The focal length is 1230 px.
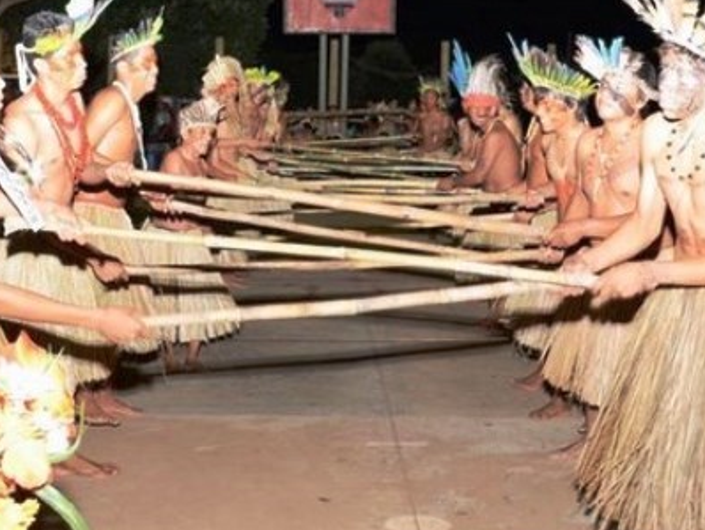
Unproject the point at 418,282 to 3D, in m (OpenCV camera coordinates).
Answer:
(0.53, 0.14, 9.90)

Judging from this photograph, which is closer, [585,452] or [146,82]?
[585,452]

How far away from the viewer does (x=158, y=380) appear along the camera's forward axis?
6449 mm

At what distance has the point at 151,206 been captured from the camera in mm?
6208

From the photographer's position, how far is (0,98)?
2814mm

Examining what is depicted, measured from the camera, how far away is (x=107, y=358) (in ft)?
17.1

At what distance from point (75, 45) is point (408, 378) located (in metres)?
2.62

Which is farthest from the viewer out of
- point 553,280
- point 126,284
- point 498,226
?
point 126,284

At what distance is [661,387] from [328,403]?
274cm

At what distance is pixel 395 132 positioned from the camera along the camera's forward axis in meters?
19.2

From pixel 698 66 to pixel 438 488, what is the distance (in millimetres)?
2066

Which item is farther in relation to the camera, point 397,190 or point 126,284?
point 397,190

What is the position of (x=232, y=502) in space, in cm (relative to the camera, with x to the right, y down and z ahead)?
(-44, 87, 454)

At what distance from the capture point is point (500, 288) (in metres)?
3.19

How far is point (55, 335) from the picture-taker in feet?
16.6

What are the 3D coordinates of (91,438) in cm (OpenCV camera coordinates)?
(-113, 75, 533)

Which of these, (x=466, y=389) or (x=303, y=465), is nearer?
(x=303, y=465)

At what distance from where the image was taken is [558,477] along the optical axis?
4.93 meters

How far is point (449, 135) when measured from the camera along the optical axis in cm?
1278

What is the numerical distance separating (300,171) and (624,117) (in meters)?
4.42

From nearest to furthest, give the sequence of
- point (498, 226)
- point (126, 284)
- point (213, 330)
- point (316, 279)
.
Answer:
point (498, 226) < point (126, 284) < point (213, 330) < point (316, 279)

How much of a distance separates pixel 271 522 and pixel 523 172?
4.11m

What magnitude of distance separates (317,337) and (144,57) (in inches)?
101
